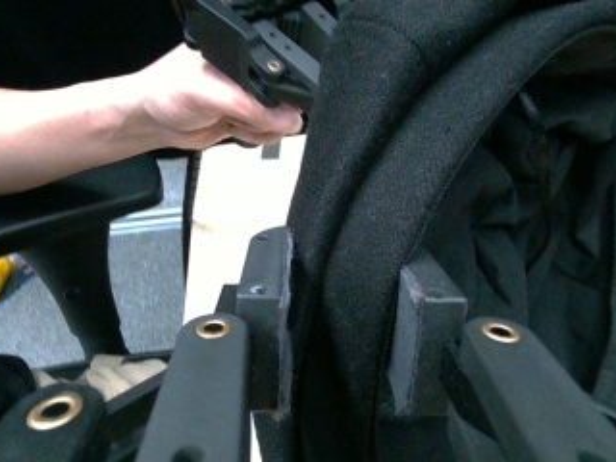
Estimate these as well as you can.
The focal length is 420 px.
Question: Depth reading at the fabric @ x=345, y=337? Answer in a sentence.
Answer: From where the picture was taken, the fabric @ x=345, y=337 is about 8.2 centimetres away.

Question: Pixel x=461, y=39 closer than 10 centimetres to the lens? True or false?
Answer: true

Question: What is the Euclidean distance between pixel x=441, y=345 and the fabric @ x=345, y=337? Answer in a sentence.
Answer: The fabric @ x=345, y=337 lies at a distance from pixel x=441, y=345 of about 1.9 centimetres.

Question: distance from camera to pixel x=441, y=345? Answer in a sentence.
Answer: From the viewpoint of this photo, pixel x=441, y=345 is 7.1 centimetres away.

